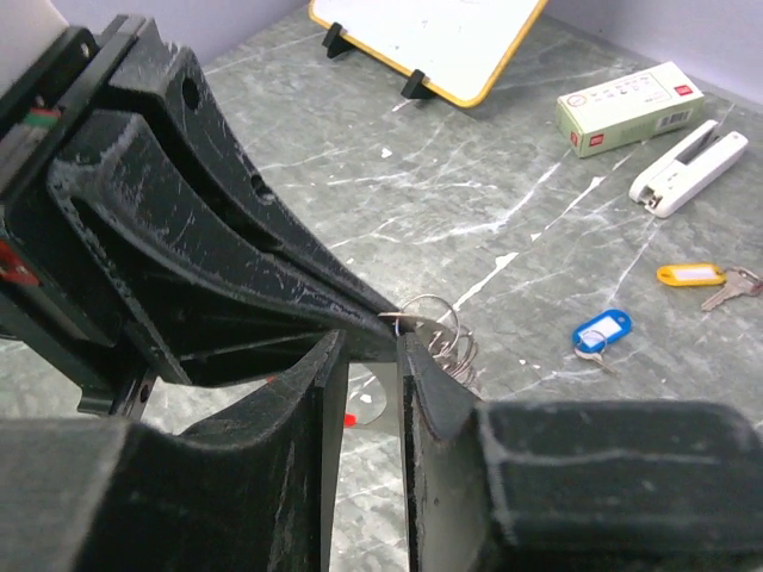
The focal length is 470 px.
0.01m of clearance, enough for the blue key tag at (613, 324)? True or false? False
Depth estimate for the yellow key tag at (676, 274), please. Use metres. 0.363m
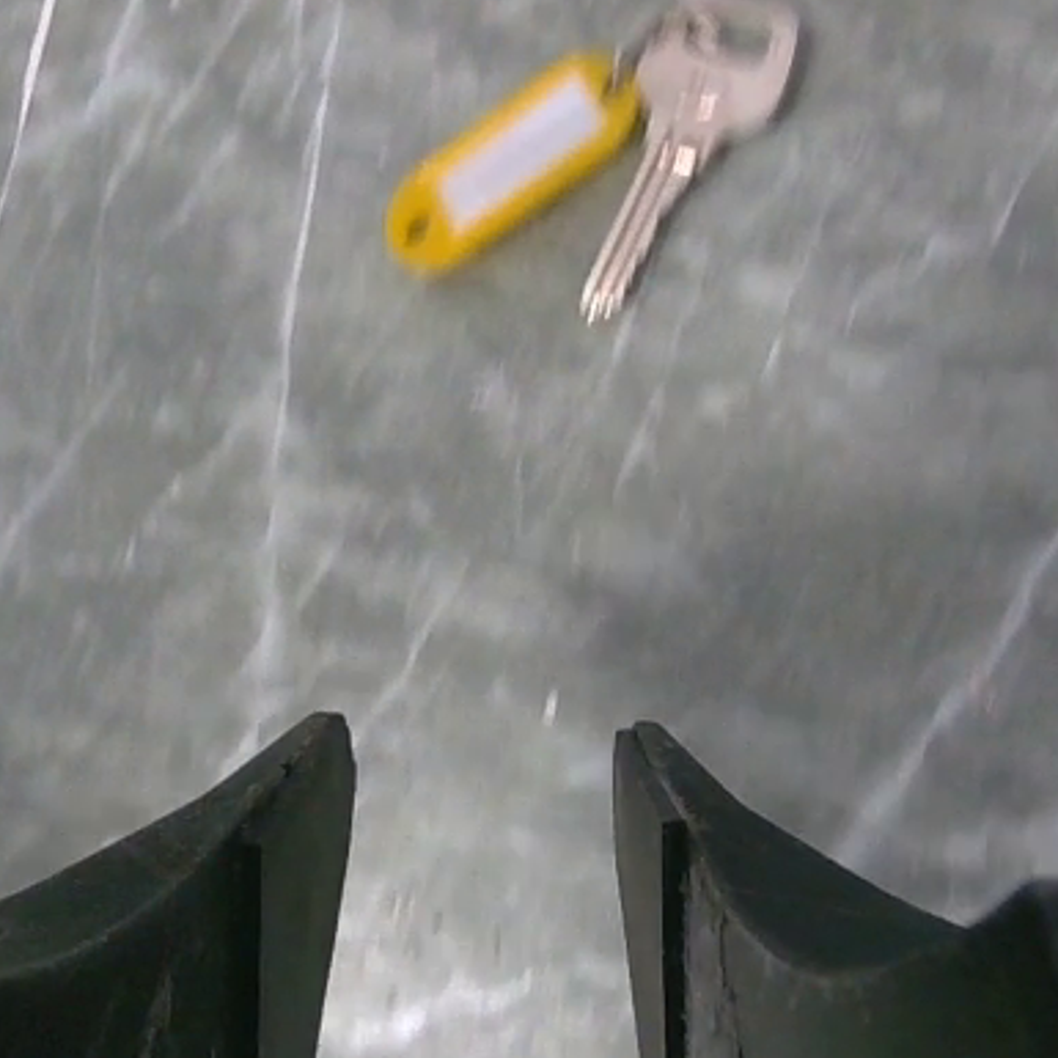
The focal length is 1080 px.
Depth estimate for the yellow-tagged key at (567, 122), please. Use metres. 0.175m
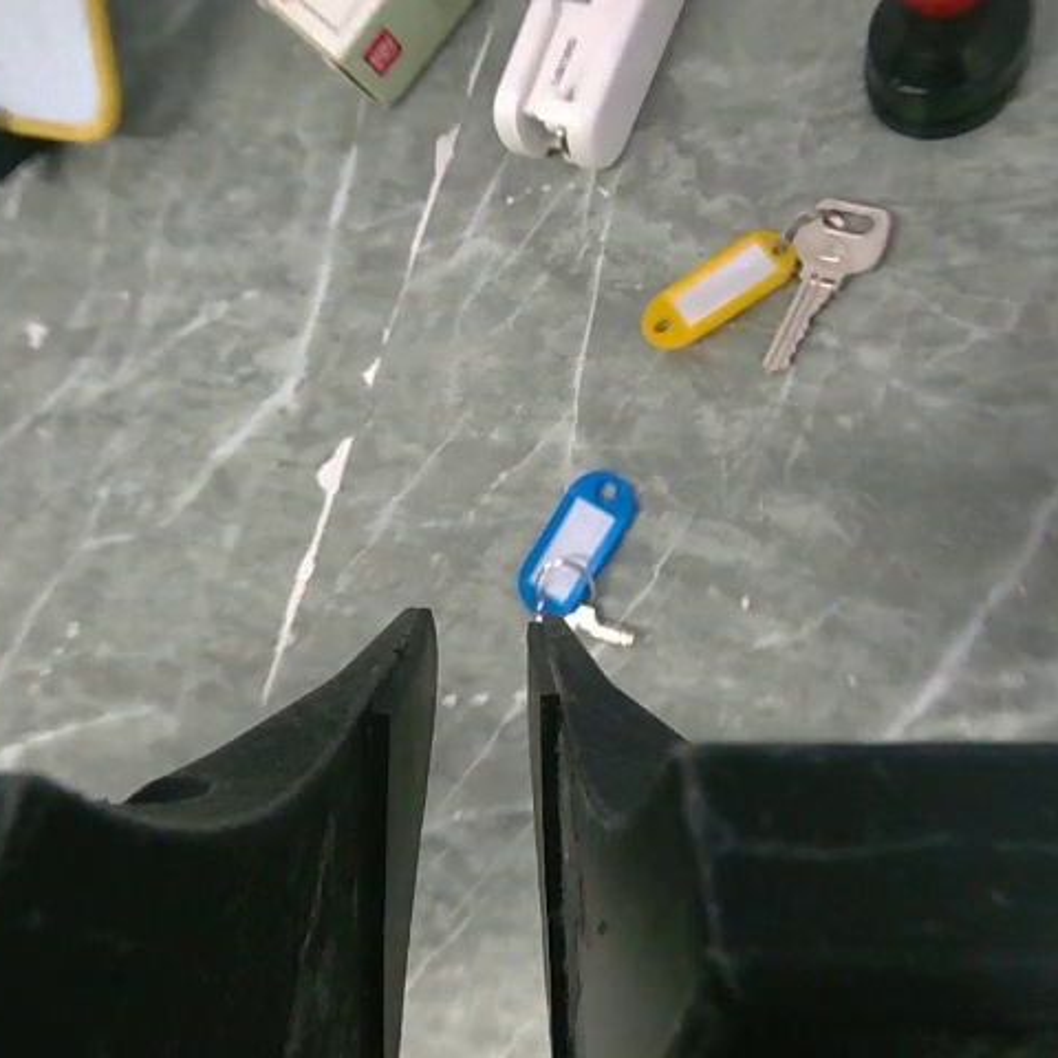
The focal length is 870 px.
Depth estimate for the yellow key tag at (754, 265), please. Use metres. 0.251m
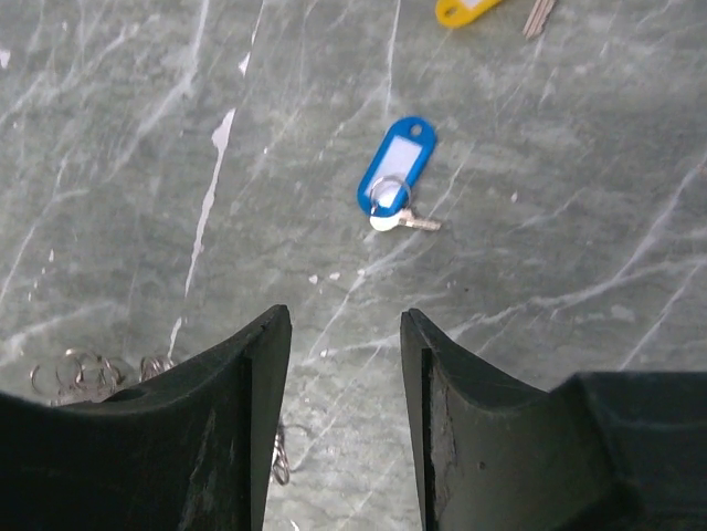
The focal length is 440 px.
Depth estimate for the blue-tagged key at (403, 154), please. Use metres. 0.194m
